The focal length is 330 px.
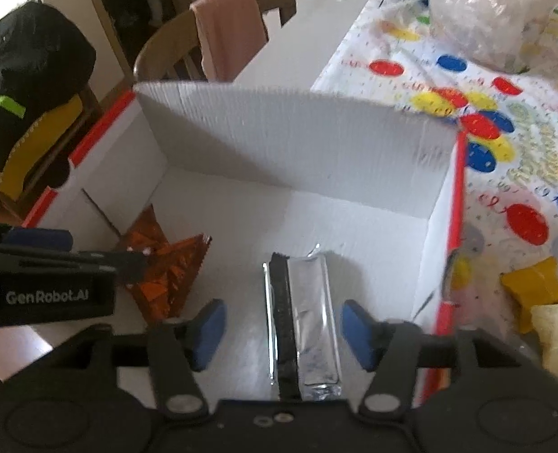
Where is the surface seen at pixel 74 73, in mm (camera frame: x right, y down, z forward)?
(-1028, -765, 1326)

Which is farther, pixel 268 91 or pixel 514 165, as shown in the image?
pixel 514 165

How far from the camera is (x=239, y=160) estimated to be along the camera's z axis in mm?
304

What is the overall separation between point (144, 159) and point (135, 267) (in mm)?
178

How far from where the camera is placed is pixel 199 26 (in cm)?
59.2

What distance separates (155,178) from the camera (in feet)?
1.094

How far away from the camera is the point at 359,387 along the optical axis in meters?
0.211

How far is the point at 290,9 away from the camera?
687 millimetres

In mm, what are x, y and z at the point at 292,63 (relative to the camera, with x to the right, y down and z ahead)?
(18, -234, 442)

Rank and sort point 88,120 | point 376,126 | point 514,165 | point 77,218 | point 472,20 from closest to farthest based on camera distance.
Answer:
point 376,126, point 77,218, point 514,165, point 472,20, point 88,120

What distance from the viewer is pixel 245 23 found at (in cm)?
63.9

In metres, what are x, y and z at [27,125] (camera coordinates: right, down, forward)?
(-1.179, -0.470, 1.193)

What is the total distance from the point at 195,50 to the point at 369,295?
24.88 inches

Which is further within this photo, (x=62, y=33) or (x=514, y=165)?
(x=62, y=33)

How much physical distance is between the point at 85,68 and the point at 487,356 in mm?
1904

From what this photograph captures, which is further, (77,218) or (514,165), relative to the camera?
(514,165)

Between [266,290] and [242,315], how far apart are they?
32mm

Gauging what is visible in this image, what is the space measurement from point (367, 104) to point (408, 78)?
24.1 cm

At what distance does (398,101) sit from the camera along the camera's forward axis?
1.207 feet

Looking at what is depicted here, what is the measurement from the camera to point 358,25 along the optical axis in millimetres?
447

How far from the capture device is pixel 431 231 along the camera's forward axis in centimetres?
24.7

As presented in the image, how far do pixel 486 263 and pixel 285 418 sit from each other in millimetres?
260

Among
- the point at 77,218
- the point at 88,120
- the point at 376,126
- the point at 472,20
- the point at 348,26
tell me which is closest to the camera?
the point at 376,126
